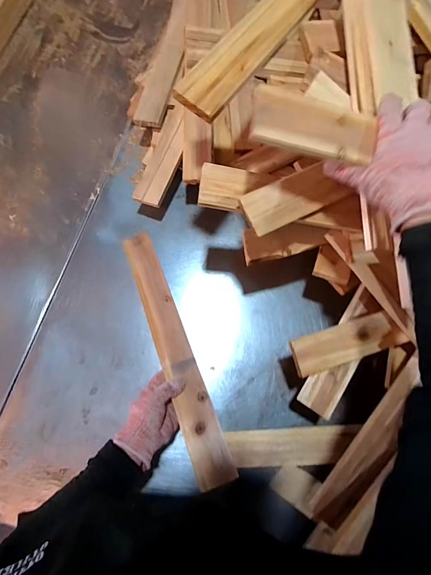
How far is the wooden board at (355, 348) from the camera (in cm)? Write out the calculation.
Edge pixels: (294, 362), (396, 326)
Physical span: about 17.5 cm
Span in the image = sqrt((396 - 294)^2 + (362 - 326)^2) = 108 px
Focal length: about 310 px
Distance from the camera = focal length * physical span / span in the image = 310 * 17.5 / 108 = 50.2 cm
